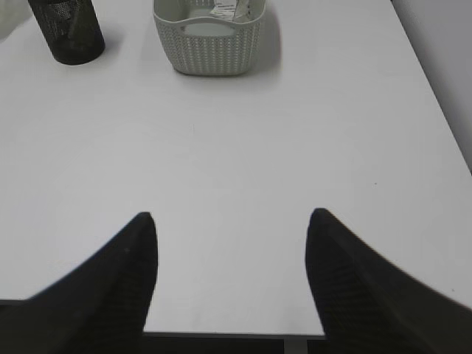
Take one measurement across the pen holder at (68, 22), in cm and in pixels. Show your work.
Physical size ≈ 7.3 cm
Edges: (44, 35), (96, 18)
Apparent size = √((96 - 44)² + (35 - 18)²) = 55 px
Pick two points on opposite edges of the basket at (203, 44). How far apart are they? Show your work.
Physical size ≈ 13.0 cm
Edges: (160, 37), (260, 37)
Apparent size = 260 - 160 = 100 px
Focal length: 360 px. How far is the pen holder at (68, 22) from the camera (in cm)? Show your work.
Depth = focal length × physical size / apparent size = 360 × 7.3 / 55 = 47.8 cm
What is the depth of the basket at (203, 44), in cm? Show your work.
Depth = focal length × physical size / apparent size = 360 × 13.0 / 100 = 46.8 cm
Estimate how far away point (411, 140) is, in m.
0.437
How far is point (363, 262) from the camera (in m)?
0.086
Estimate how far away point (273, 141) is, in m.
0.437
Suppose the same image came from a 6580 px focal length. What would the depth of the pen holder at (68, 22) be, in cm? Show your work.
Depth = focal length × physical size / apparent size = 6580 × 7.3 / 55 = 873.3 cm
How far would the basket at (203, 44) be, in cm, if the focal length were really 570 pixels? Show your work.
Depth = focal length × physical size / apparent size = 570 × 13.0 / 100 = 74.1 cm
